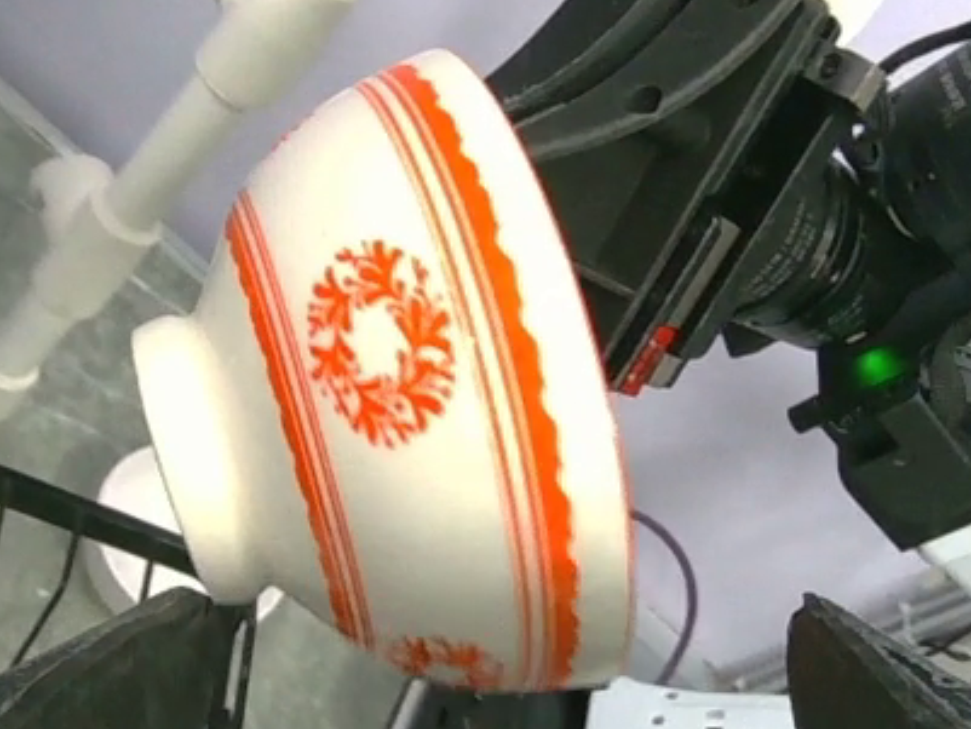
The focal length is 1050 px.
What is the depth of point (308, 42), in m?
0.394
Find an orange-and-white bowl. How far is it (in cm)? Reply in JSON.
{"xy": [374, 371], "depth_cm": 14.4}
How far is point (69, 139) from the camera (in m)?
0.697
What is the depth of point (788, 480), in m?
0.784
